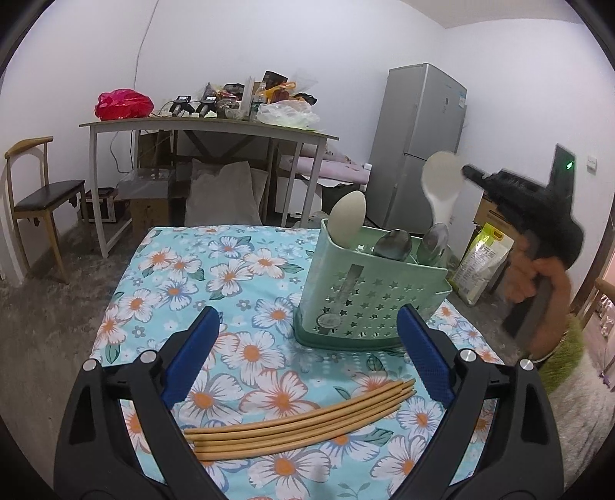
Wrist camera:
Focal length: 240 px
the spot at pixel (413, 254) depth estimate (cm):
27.7
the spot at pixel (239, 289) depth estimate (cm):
30.7
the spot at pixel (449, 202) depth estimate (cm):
25.5
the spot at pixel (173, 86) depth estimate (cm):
153.5
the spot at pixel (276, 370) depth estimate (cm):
21.7
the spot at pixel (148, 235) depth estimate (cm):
39.8
